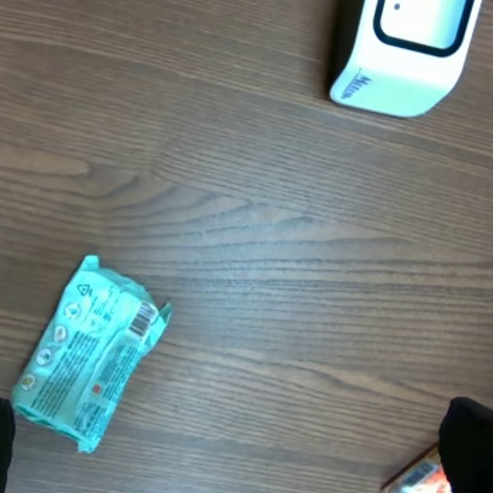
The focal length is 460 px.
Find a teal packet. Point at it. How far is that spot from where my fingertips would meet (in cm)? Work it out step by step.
Where the fingertips would meet: pixel (217, 417), depth ≈ 9.5 cm
Teal packet: pixel (109, 322), depth ≈ 33.3 cm
Forward = object depth - fingertip depth = 33.3 - 9.5 = 23.8 cm
Right of the fingertips ≈ -8.1 cm
Down from the fingertips ≈ 1.5 cm
Distance = sqrt(forward^2 + right^2 + down^2) = sqrt(23.8^2 + (-8.1)^2 + 1.5^2) = 25.2 cm
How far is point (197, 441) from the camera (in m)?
0.360
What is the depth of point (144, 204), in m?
0.362
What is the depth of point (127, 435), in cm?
35.1
